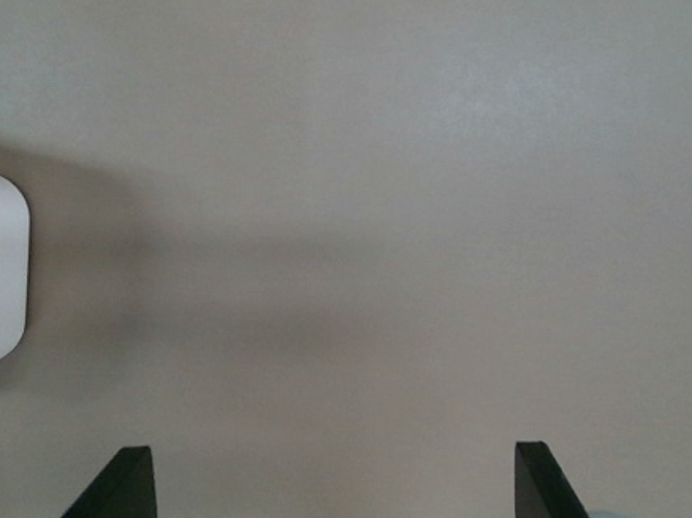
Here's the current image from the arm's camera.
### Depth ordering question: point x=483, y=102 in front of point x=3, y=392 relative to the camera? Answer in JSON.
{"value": true}

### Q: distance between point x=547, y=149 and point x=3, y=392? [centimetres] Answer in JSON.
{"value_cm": 62.8}

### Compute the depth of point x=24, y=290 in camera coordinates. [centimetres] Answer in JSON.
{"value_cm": 64.0}

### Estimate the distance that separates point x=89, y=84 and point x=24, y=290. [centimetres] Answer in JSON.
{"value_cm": 22.0}

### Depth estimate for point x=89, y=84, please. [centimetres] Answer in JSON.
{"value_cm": 61.8}

